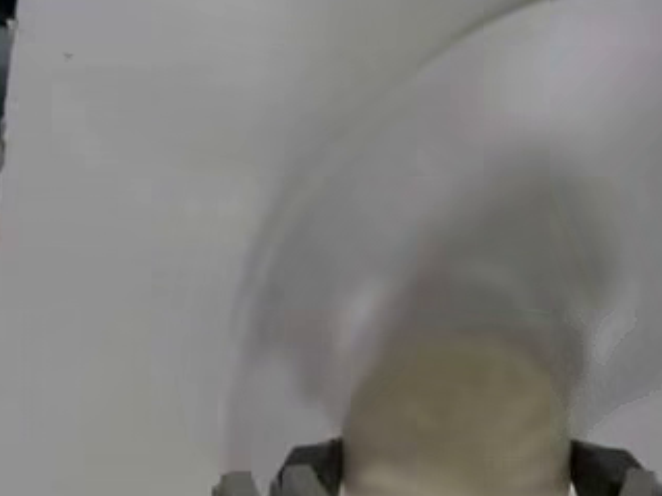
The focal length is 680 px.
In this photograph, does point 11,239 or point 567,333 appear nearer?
point 567,333

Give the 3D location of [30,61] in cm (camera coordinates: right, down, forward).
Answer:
(-11.1, -6.9, 27.6)

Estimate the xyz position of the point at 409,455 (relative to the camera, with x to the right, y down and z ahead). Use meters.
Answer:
(0.026, 0.067, 0.214)

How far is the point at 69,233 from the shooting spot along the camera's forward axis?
27.1 cm

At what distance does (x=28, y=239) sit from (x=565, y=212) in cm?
20.0

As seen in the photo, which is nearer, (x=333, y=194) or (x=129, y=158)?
(x=333, y=194)

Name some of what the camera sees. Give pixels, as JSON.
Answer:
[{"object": "steamed baozi", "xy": [449, 420]}]

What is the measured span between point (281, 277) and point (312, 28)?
0.305 ft

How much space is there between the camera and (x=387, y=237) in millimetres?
240

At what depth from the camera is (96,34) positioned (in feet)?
0.894

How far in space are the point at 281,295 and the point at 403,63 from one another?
0.312 ft

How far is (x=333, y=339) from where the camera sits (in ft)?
0.799

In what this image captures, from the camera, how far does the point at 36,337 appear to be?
272 millimetres

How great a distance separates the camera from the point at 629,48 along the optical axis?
221 mm

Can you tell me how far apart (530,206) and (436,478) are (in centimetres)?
9.9

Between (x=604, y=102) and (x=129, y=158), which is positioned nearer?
(x=604, y=102)

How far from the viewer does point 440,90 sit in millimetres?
231

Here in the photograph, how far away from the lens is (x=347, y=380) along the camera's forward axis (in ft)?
0.803
